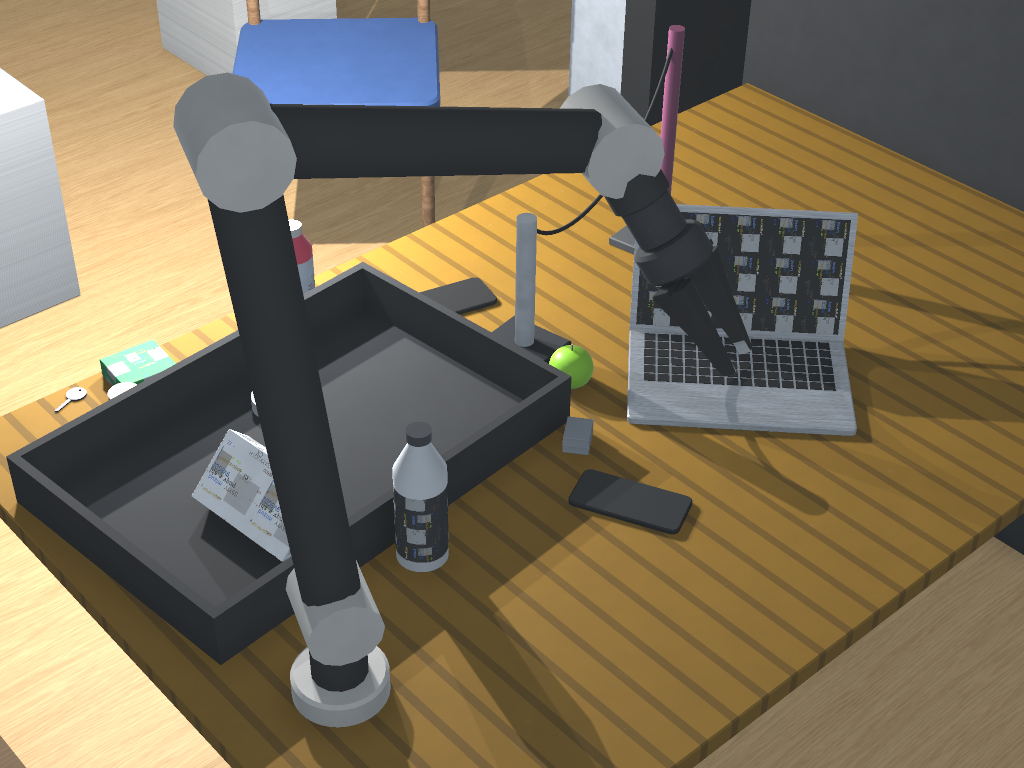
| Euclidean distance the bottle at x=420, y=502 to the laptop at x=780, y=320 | 2 ft |
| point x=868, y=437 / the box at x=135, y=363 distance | 3 ft |
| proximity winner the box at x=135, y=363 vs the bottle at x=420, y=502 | the bottle |
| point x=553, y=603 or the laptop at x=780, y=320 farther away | the laptop at x=780, y=320 |
